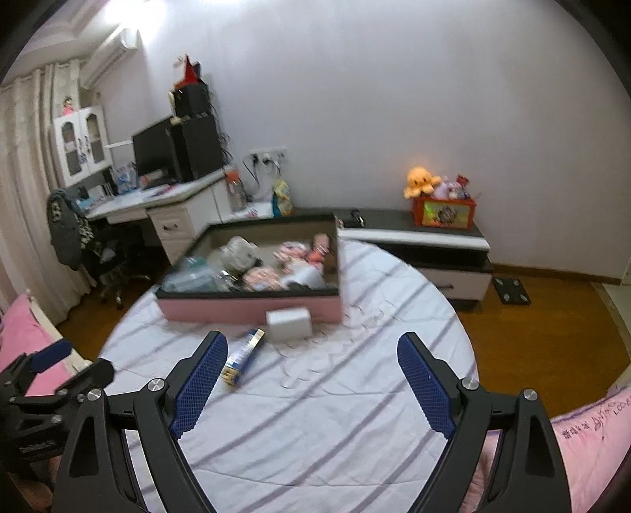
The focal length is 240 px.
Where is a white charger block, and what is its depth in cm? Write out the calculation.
Position in the image: (290, 323)
Edge pixels: (267, 327), (310, 321)
Span in the image = √((310 − 267)² + (327 − 321)²) = 43 px
Actual span ≈ 5.3 cm
Depth = focal length × actual span / span in the image = 240 × 5.3 / 43 = 29.6 cm
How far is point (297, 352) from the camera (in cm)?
28.0
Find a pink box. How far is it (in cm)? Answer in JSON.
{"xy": [187, 307], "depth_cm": 31.9}
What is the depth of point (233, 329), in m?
0.319
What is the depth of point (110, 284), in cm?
151.9
